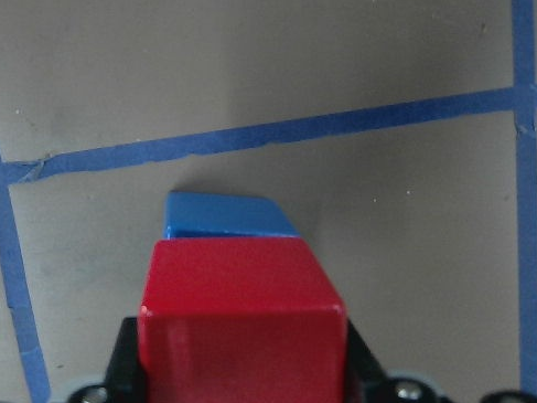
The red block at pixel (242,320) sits 1.5 inches from the gripper's fingertips.
